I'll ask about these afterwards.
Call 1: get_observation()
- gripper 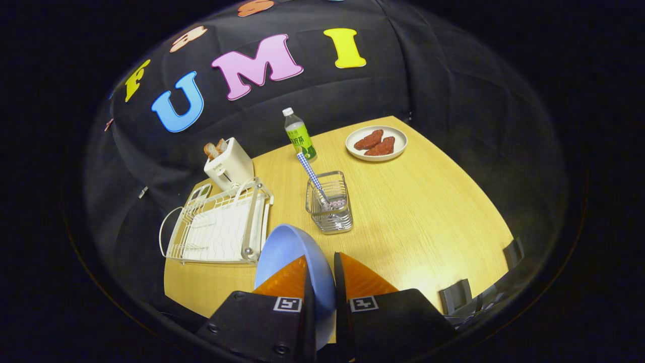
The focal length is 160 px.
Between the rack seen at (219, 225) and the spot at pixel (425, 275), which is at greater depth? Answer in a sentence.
The farther one is the rack seen at (219, 225).
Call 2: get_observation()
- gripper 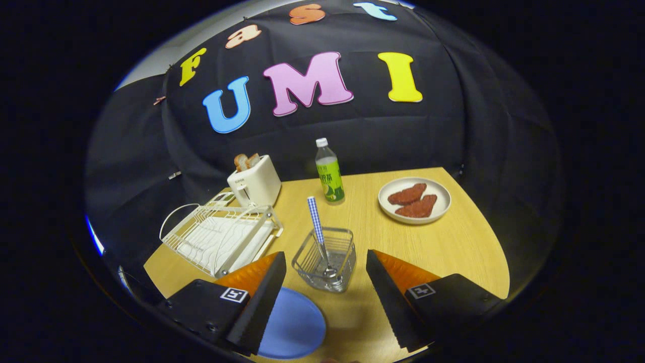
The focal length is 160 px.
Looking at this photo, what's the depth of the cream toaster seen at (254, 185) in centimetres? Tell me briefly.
About 47.5 centimeters.
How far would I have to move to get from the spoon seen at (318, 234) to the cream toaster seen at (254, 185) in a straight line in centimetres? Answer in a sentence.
I'd say 31.5 centimeters.
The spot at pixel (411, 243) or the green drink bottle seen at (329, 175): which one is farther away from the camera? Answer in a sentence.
The green drink bottle seen at (329, 175) lies farther out.
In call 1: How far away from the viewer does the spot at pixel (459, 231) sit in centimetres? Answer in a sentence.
It's roughly 23.3 centimeters from the lens.
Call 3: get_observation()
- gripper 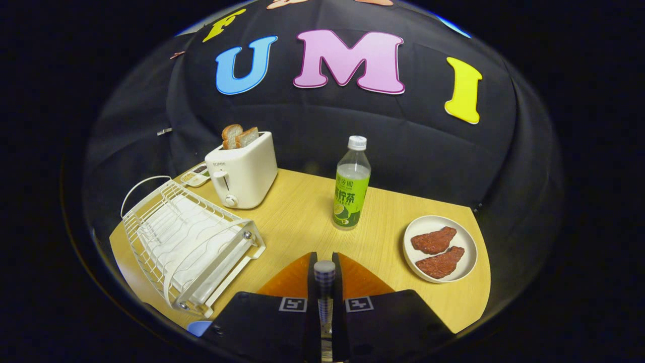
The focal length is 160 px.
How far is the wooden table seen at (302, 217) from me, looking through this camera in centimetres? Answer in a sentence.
The depth is 37.4 centimeters.
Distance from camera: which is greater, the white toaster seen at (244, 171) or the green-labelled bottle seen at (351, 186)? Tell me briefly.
The white toaster.
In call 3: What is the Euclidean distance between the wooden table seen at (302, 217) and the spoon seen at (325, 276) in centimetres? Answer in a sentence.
It's about 28.5 centimeters.
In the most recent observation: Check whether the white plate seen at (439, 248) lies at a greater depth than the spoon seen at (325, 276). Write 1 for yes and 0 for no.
1
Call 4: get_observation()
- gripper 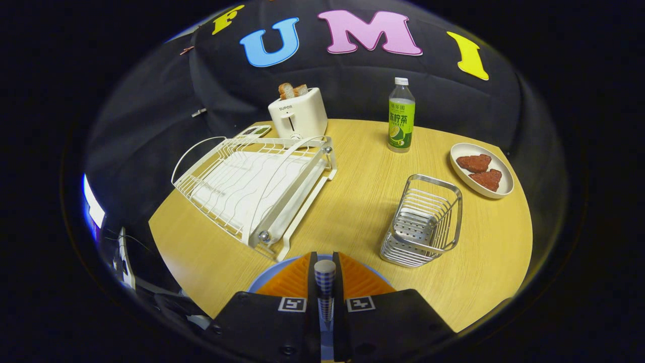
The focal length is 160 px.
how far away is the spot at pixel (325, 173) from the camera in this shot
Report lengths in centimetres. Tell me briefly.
36.4 centimeters, roughly.
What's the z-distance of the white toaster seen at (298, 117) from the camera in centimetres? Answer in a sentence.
It's roughly 37.1 centimeters from the lens.
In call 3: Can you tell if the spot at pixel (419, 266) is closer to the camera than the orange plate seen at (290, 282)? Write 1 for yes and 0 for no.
0
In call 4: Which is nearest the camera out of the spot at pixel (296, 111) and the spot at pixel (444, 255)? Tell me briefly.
The spot at pixel (444, 255), I think.
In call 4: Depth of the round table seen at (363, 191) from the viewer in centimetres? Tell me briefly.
About 31.5 centimeters from the camera.
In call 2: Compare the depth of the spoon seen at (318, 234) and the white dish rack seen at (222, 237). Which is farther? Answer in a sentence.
My answer is the white dish rack.
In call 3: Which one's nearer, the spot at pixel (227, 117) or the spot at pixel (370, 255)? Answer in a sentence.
The spot at pixel (370, 255) is closer to the camera.
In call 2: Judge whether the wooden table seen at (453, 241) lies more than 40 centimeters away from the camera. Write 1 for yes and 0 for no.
0
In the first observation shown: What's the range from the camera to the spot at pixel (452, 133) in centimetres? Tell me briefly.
Roughly 60.1 centimeters from the viewpoint.
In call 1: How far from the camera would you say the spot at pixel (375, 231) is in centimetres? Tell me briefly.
Around 30.7 centimeters.
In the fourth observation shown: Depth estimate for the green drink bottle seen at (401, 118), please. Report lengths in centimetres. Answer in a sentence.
The camera is 30.4 centimeters from the green drink bottle seen at (401, 118).
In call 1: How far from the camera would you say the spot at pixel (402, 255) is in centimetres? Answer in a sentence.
The spot at pixel (402, 255) sits about 25.4 centimeters away.
